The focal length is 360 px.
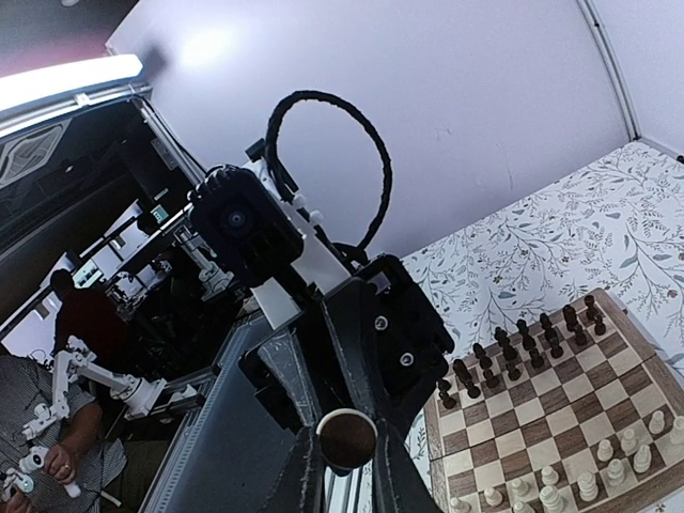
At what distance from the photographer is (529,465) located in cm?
29.3

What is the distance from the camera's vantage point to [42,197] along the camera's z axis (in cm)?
280.7

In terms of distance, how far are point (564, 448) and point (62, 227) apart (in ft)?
13.54

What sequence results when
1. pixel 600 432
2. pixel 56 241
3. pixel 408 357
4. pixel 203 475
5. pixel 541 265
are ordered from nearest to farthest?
pixel 408 357 < pixel 600 432 < pixel 541 265 < pixel 203 475 < pixel 56 241

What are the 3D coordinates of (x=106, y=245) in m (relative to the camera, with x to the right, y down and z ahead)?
(-2.532, -0.091, 3.328)

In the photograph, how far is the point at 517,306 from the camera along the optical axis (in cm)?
52.0

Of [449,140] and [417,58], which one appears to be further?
[449,140]

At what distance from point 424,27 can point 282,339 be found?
0.74 meters

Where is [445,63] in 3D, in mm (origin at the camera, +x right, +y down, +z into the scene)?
(217, -407, 689)

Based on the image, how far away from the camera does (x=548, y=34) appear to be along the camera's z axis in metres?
0.61

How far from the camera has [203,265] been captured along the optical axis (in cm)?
151.3

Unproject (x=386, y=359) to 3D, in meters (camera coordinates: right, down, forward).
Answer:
(0.020, 0.050, 0.166)

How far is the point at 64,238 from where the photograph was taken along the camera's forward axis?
2.96 meters

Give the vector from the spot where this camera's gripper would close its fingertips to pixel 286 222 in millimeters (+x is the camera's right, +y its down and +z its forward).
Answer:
(-27, -67, 73)

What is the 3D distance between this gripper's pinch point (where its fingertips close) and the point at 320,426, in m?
0.01

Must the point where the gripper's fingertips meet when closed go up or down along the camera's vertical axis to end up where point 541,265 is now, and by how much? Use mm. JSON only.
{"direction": "up", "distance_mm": 33}

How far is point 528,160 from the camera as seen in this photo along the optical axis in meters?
0.77

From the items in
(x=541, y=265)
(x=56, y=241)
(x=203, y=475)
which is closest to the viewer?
(x=541, y=265)

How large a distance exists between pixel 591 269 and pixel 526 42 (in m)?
0.51

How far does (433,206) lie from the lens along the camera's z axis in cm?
86.3

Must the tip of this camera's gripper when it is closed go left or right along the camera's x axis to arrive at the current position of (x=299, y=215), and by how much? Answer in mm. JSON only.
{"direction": "left", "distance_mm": 32}

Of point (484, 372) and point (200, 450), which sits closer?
point (484, 372)

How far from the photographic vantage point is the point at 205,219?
152 millimetres

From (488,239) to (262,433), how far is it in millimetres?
592

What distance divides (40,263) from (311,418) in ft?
12.67

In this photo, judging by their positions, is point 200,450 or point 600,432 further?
point 200,450

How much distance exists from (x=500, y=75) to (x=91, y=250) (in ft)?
12.73
